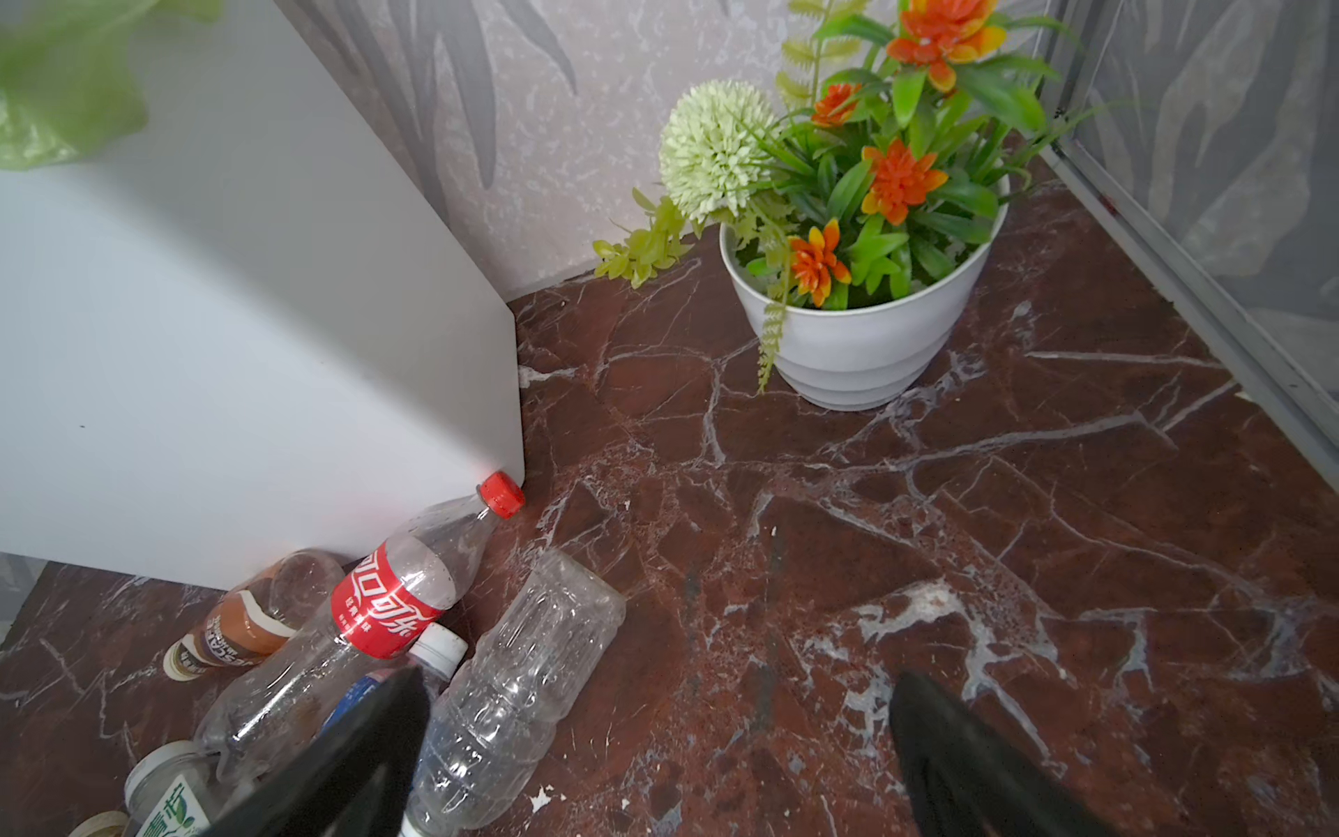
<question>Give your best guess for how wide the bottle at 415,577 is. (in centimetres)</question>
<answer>5 cm</answer>
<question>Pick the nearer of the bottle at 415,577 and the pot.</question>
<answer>The pot</answer>
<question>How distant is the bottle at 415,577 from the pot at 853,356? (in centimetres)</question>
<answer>28 cm</answer>
